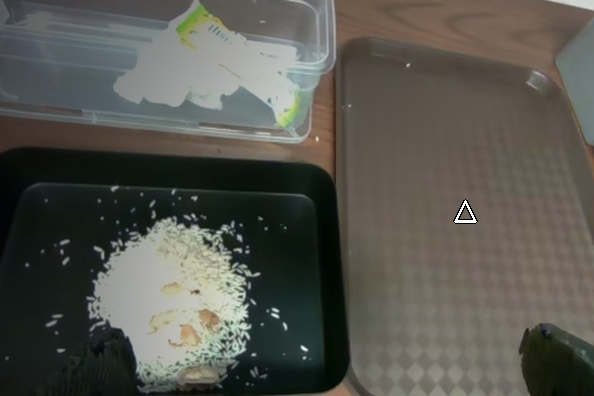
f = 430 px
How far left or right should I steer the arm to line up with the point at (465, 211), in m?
Looks like 0.143 m to the right.

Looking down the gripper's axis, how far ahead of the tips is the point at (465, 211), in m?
Around 0.312 m to go.

